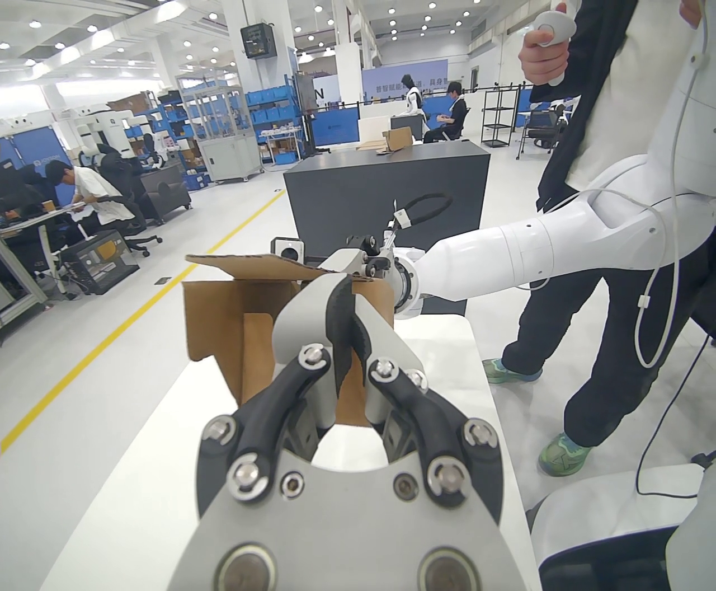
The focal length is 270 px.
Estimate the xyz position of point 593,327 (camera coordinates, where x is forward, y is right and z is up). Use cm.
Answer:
(136.1, 130.3, -15.3)

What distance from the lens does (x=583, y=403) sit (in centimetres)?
80.7

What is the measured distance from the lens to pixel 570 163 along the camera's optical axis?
1.741 feet

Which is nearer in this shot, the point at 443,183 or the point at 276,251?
the point at 276,251

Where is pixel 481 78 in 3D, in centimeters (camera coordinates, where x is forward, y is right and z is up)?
(530.3, 276.7, 460.2)

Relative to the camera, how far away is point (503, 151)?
4.755 m

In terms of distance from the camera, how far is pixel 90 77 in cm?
445.9

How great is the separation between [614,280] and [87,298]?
3.370 m

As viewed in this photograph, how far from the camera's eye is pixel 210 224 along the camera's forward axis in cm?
345.0

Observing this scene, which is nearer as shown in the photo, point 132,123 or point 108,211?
point 108,211

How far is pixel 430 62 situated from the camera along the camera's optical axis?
5257 millimetres

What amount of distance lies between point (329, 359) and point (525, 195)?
3756 millimetres

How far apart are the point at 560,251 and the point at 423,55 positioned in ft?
24.930

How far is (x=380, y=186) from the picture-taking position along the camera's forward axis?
0.968 metres

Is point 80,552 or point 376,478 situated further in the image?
point 80,552

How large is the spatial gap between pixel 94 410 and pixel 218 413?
139.2cm

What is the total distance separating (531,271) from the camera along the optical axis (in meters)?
0.326
